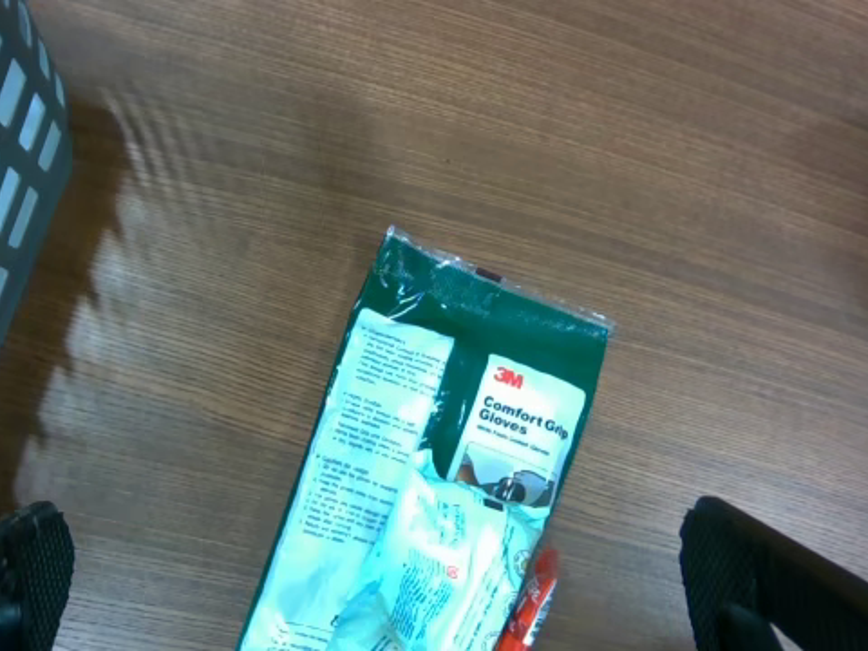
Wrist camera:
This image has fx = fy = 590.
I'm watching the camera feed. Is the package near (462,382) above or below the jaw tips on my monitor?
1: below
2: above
2
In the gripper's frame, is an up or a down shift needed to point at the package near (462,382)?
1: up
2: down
2
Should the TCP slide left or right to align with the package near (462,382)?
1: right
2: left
1
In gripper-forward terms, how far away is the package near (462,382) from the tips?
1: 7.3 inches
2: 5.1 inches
1
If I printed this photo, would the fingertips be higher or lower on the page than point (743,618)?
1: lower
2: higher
2
